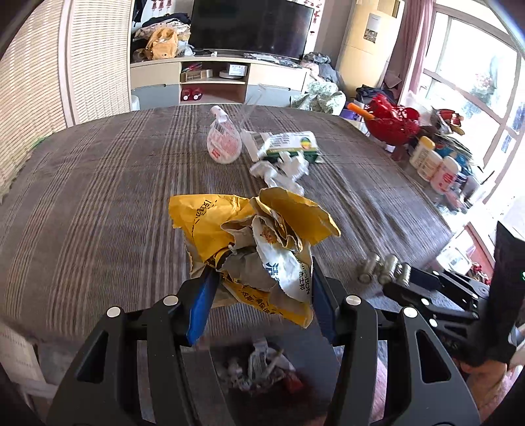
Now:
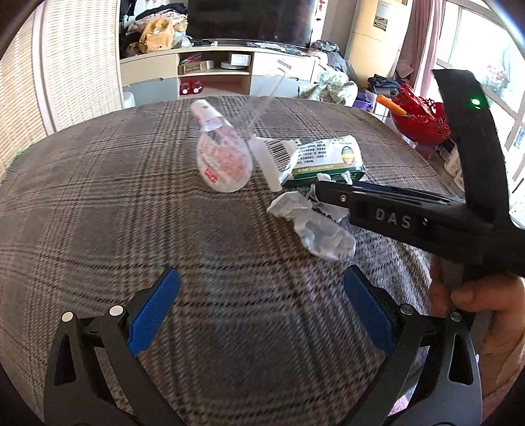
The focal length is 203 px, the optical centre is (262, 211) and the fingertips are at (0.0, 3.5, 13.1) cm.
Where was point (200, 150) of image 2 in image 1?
[209, 138]
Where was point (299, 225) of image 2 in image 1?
[267, 177]
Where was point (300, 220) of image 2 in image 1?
[268, 174]
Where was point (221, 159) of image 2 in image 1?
[223, 143]
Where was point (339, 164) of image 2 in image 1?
[298, 148]
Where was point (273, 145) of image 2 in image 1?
[255, 135]
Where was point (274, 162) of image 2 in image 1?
[255, 145]
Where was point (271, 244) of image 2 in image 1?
[251, 191]
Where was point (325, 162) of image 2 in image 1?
[288, 146]
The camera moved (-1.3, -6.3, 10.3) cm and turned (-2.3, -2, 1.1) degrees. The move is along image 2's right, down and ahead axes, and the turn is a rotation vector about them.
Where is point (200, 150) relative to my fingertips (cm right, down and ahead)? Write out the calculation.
In image 1: (209, 138)
Lens distortion: too large to triangulate
Depth ≈ 18.7 cm
Right of the camera ≈ -6.2 cm
Down from the camera ≈ -6.0 cm
Offset = (right, down, depth) − fingertips = (-6.2, -6.0, 18.7) − (0.0, 3.5, 13.1) = (-6.2, -9.5, 5.6) cm
Is that point where the fingertips would close? no
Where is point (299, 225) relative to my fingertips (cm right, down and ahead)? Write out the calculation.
In image 1: (267, 177)
Lens distortion: small
Without the rotation = (267, 177) rotated by (2.3, 2, -1.1) degrees = (273, 168)
Disparity in y = 168 − 225 = -57 px
Pixels from centre = 168 − 211 = -43 px
Depth = (focal length × move down − pixels from centre × move ahead) / disparity = (203 × (-6.3) − (-43) × 10.3) / (-57) = (-1278.9 − (-442.9)) / (-57) = -836 / (-57) = 14.7 cm
Right of the camera = (x − centre x) × depth / focal length = (299 − 262) × 14.7 / 203 = 2.7 cm
Down from the camera = (y − centre y) × depth / focal length = (225 − 211) × 14.7 / 203 = 1.0 cm
Offset = (right, down, depth) − fingertips = (2.7, 1.0, 14.7) − (0.0, 3.5, 13.1) = (2.7, -2.5, 1.6) cm
Is that point where the fingertips would close? no
